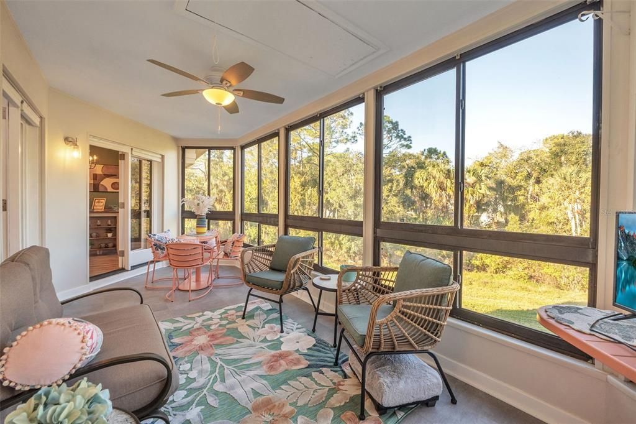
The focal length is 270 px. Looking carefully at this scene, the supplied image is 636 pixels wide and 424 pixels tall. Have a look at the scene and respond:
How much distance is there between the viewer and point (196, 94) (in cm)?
331

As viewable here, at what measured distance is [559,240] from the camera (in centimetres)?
166

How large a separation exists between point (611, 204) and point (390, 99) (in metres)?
1.86

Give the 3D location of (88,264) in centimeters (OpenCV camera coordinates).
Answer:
(-332, 76, 386)

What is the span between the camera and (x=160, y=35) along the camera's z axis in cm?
212

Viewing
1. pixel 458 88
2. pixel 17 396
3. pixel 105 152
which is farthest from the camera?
pixel 105 152

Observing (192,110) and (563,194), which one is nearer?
(563,194)

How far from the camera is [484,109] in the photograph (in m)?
2.01

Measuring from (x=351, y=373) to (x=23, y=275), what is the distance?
2.10m

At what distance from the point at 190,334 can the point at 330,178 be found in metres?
2.30

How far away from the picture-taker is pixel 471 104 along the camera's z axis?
2.08 meters

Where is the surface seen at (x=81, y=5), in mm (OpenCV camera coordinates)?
(-1638, -1427, 1848)

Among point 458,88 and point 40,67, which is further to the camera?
point 40,67

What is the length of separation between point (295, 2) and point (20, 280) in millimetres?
2240

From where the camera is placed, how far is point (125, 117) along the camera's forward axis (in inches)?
172

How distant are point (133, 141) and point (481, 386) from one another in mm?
5642

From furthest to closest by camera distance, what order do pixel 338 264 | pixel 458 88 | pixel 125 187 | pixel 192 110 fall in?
pixel 125 187, pixel 192 110, pixel 338 264, pixel 458 88

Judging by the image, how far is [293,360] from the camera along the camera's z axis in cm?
215

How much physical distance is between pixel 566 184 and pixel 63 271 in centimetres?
533

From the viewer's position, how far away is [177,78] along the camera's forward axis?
2.84m

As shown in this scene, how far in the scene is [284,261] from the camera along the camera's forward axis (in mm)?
3121

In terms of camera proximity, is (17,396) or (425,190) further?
(425,190)

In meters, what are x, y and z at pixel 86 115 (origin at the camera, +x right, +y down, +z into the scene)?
(-3.29, -1.36, 3.78)
